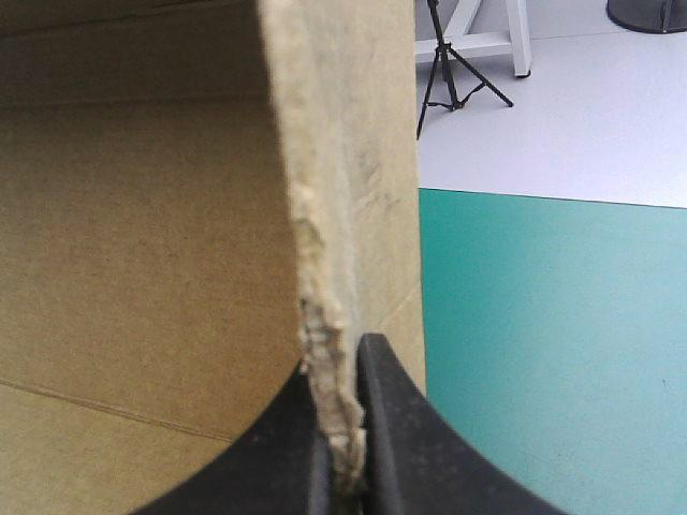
* **the surface at (150, 161) vs the surface at (642, 140) farther:** surface at (642, 140)
* **est. distance the surface at (430, 362) to the surface at (670, 130) (meters):** 1.66
* **the surface at (639, 77) camera range (meters):** 2.04
* **closer: the surface at (430, 362) or the surface at (161, 162):** surface at (161, 162)
* **the surface at (534, 99)–the surface at (642, 140) distance (meters):** 0.50
* **the surface at (670, 130) z distance from camera (meters):** 1.81
* **distance camera to the surface at (534, 99) (meters):** 2.20
